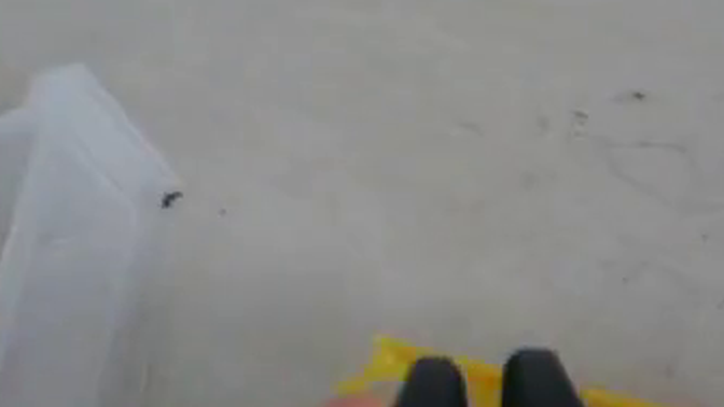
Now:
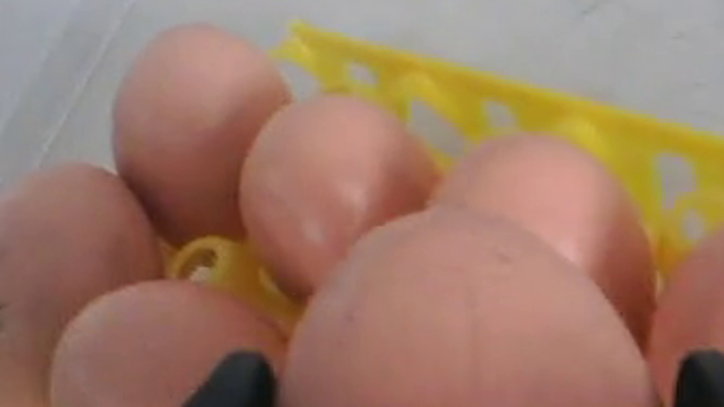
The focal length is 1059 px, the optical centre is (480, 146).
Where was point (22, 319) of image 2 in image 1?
out of view
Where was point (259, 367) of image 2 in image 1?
on the gripper
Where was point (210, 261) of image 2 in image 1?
out of view
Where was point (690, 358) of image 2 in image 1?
on the gripper
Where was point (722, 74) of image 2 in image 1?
out of view
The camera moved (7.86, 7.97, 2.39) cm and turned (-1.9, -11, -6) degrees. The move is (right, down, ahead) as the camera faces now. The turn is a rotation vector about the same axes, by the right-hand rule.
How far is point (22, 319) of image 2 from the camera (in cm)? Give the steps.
Match in image 1: out of view, so can't triangulate
Estimated depth ≈ 21.2 cm
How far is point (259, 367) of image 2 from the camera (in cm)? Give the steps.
Match in image 1: it moves with the camera, so can't triangulate
Estimated depth ≈ 11.0 cm
